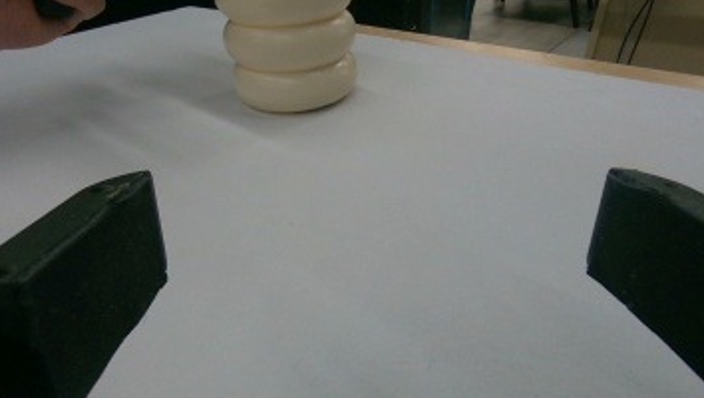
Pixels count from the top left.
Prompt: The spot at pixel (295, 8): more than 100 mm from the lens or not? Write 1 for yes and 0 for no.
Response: 1

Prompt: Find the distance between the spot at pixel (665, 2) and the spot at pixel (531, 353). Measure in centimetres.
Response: ~147.3 cm

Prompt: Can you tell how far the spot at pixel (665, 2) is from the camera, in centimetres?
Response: ~121.9 cm

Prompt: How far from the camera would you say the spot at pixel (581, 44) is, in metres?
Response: ~2.652 m

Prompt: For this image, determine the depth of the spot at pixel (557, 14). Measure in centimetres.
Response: ~329.5 cm

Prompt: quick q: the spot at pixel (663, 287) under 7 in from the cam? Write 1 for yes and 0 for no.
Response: 1

